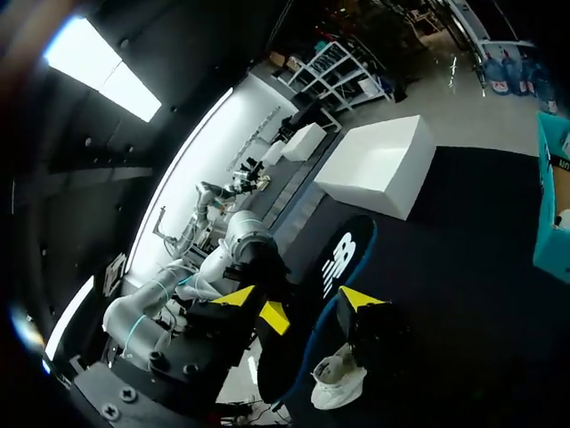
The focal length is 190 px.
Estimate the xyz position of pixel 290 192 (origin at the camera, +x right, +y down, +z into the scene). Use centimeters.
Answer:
(-5.3, -19.1, 130.0)

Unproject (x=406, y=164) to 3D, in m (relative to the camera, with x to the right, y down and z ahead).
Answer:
(0.282, -0.144, 0.416)

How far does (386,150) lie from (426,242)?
44.7 cm

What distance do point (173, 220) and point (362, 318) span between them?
5.053 meters

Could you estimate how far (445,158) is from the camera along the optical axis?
1.423 feet

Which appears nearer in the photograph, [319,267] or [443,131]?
[319,267]

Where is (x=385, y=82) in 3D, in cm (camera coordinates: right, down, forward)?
(145.3, -229.3, 226.1)

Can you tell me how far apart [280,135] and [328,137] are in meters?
2.631

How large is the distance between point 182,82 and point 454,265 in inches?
191.19

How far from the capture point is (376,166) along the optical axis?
2.263 ft

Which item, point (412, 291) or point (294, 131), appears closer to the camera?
point (412, 291)

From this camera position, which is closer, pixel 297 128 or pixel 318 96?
pixel 297 128

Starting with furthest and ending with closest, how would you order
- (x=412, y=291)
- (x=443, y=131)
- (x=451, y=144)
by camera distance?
1. (x=443, y=131)
2. (x=451, y=144)
3. (x=412, y=291)

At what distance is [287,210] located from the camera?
1248 millimetres

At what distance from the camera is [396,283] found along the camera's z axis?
0.400 meters

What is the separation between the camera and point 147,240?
3841mm

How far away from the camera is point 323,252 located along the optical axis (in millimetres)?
684

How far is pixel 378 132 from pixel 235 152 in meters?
4.163

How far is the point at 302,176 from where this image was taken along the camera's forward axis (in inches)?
51.12

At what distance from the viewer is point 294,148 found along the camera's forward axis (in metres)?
1.383

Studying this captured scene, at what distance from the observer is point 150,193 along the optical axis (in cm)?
365.6

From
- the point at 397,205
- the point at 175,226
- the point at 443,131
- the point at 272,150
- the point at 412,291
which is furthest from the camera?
the point at 175,226

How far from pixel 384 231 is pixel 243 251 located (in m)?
0.404
